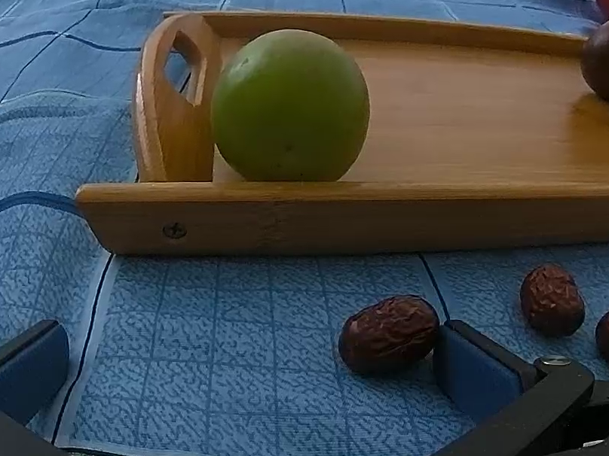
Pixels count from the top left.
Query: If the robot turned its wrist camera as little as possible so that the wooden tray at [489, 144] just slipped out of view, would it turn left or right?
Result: Left.
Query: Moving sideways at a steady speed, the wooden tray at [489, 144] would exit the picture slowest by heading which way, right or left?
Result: Left.
